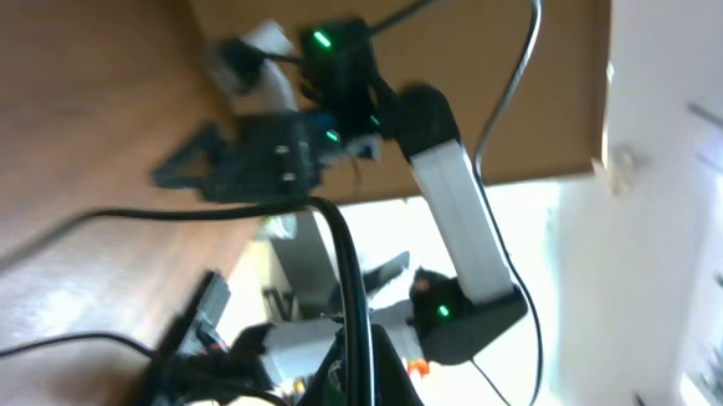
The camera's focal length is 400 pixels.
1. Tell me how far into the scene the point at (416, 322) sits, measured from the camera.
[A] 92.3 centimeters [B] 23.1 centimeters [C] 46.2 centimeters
C
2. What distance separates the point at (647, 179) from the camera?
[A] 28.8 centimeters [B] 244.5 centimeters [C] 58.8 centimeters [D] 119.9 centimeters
B
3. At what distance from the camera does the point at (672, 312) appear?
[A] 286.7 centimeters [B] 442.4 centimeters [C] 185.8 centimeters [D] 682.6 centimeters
A
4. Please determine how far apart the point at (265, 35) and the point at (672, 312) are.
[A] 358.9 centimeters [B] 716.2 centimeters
A
